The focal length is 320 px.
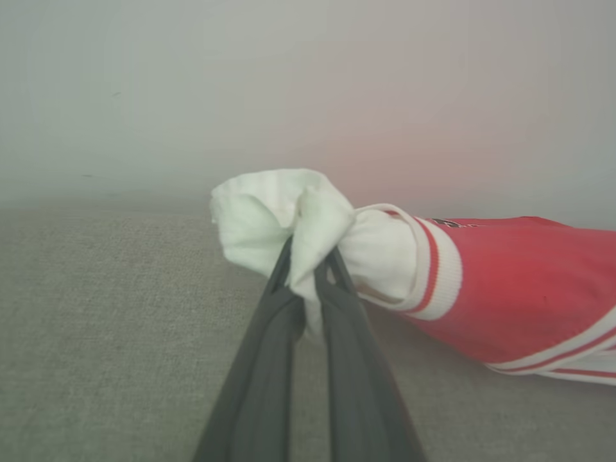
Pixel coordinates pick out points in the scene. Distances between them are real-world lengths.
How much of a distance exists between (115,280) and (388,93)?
301mm

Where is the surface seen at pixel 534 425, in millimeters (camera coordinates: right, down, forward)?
(131, 113, 174)

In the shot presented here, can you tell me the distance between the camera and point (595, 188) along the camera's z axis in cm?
39.8

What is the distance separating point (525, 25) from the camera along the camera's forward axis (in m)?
0.278

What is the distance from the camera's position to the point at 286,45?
0.298 metres

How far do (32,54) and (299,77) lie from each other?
26.6 cm

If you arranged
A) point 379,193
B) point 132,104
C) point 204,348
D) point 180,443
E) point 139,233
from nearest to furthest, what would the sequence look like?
point 180,443 → point 204,348 → point 139,233 → point 132,104 → point 379,193

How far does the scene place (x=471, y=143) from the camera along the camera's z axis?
0.359 metres

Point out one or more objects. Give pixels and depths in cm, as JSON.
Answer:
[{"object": "pale wall", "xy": [108, 97], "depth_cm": 33.4}]

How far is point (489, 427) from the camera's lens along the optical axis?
6.79 inches

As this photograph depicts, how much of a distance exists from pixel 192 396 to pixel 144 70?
1.005 feet

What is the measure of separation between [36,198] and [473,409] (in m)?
0.540

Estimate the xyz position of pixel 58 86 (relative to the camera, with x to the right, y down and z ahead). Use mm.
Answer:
(-261, -151, 328)

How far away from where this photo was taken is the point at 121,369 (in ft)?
0.590

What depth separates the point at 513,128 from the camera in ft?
1.135

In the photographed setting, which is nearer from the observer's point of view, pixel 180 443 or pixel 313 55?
pixel 180 443

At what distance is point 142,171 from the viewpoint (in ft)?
1.298

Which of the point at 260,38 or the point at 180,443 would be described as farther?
the point at 260,38
